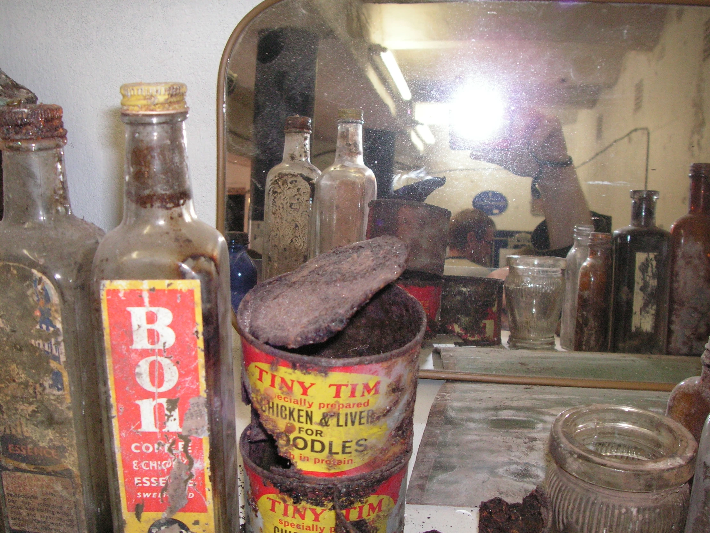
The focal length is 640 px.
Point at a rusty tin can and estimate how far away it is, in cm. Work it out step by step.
Position in the image: (341, 389)
Opposite edges: (273, 435), (423, 334)
Span in the image = √((423 − 273)² + (435 − 334)²) = 181 px
True span ≈ 7.6 cm
Distance from the camera = focal length × true span ÷ span in the image = 640 × 7.6 ÷ 181 = 26.9 cm
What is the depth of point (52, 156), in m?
0.292
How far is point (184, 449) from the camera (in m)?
0.281
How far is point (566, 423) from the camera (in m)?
0.296
